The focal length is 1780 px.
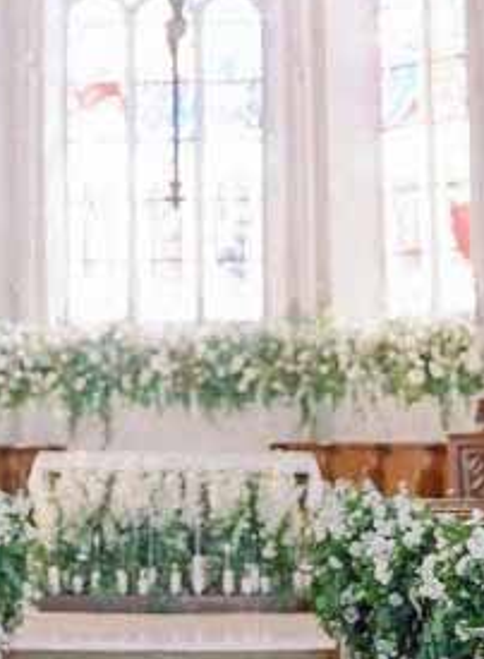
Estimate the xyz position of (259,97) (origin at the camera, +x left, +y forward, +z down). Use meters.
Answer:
(-0.21, 20.56, -2.69)

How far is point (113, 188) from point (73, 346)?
321cm

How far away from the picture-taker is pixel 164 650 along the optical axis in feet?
38.7

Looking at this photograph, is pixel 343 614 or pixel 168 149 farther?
pixel 168 149

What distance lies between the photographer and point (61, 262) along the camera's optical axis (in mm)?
20253

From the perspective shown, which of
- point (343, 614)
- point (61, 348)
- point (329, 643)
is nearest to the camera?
point (343, 614)

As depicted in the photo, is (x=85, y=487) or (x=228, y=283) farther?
(x=228, y=283)

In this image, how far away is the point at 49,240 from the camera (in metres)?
19.9

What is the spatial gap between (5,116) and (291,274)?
365cm

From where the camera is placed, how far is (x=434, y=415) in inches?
734

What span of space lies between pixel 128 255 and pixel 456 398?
14.7ft

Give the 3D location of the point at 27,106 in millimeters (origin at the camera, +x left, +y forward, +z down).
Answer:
(2400, 19801, -2491)

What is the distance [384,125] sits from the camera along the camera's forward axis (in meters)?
19.9

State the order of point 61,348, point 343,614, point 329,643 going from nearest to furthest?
point 343,614 < point 329,643 < point 61,348

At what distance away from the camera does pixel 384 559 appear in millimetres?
7777

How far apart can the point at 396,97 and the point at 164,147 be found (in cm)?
274

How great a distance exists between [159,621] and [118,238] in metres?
8.10

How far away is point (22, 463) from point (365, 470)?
133 inches

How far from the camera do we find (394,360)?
17.9 meters

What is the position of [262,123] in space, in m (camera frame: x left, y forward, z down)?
(-0.24, 20.48, -2.37)

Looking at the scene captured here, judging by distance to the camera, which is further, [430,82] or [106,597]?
[430,82]

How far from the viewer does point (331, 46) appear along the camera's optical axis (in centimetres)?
1995

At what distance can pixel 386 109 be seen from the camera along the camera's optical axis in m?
19.9
